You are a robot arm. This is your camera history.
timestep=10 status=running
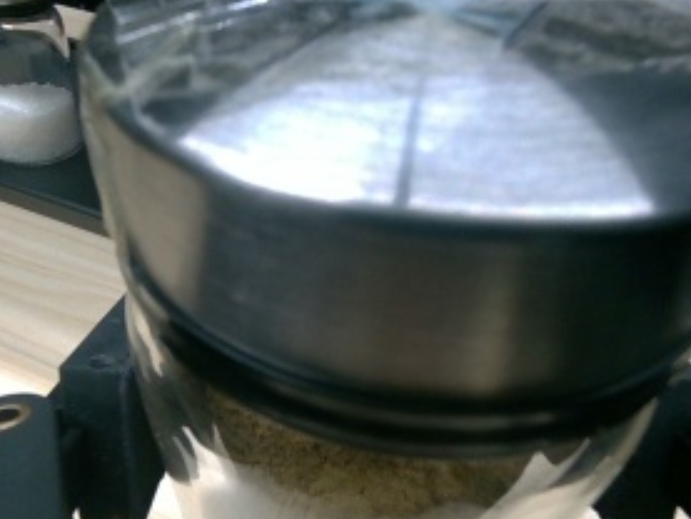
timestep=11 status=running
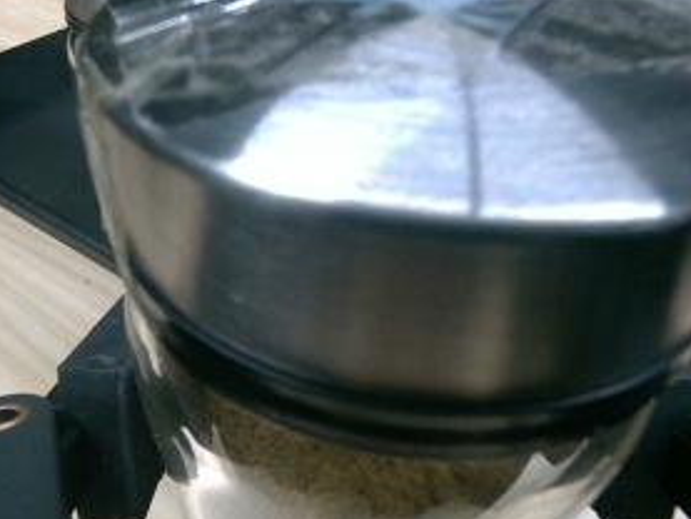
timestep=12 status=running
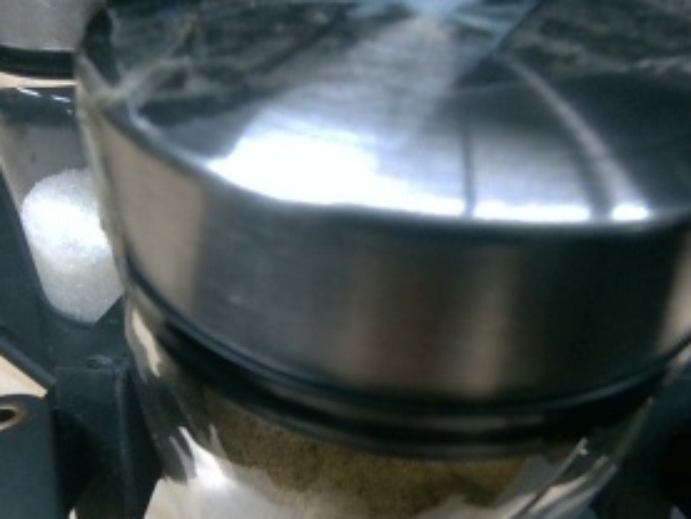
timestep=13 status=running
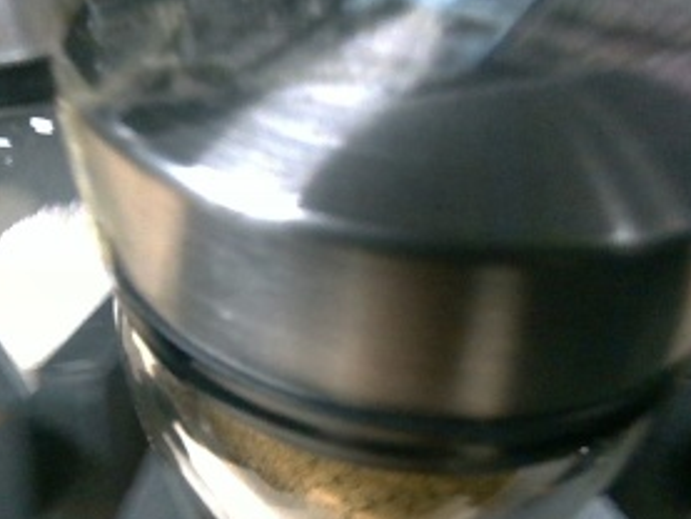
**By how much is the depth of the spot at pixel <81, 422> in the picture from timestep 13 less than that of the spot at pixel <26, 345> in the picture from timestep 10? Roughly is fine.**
175 millimetres

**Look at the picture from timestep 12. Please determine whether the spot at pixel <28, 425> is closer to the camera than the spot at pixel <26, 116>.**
Yes

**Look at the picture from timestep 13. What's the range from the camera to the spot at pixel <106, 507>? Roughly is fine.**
71 millimetres

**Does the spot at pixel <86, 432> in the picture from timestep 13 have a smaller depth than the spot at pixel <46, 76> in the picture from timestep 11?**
Yes

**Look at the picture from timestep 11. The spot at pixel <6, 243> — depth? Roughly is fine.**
263 millimetres

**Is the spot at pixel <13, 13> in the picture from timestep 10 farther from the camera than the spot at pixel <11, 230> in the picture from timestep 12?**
Yes

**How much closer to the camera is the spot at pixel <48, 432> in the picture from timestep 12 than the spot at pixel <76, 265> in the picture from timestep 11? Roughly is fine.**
199 millimetres

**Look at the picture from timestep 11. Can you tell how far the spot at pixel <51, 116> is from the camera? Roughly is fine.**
331 millimetres

